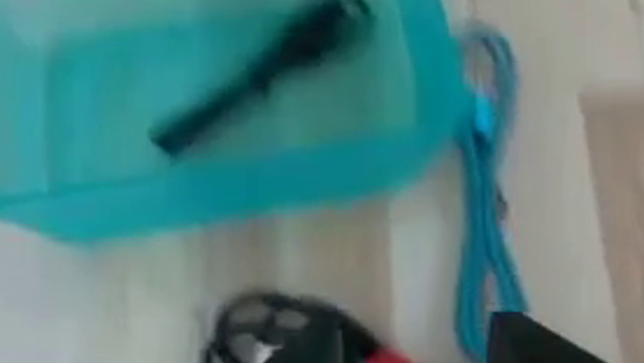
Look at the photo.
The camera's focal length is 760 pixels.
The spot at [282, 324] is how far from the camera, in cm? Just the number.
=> 29.8
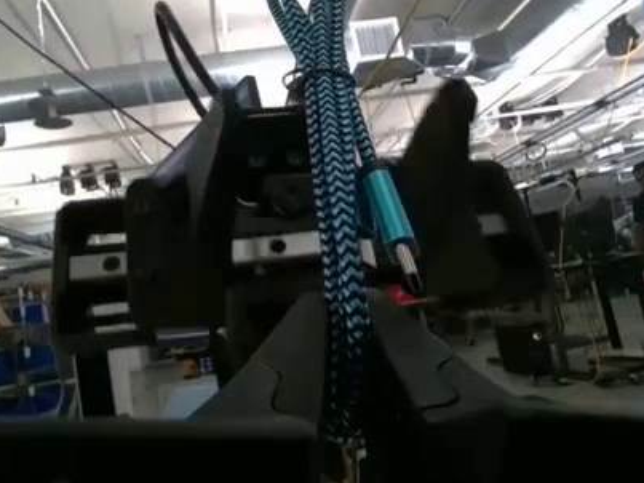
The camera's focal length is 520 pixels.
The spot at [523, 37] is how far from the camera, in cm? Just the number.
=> 414.2
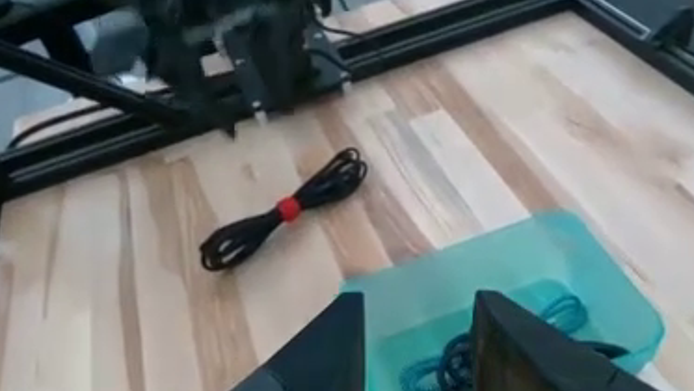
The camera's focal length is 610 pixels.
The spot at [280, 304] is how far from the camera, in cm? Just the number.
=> 50.9
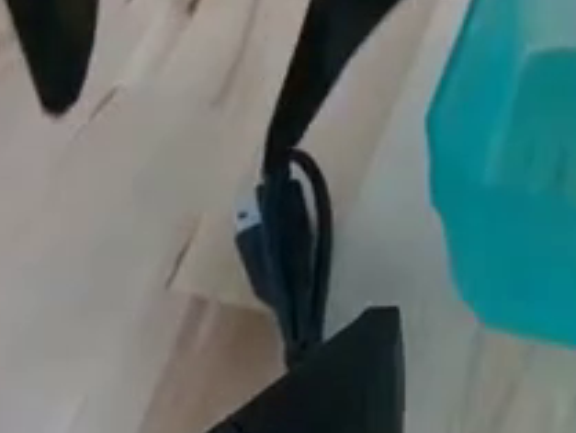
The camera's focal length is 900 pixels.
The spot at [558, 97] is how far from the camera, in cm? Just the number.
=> 27.1
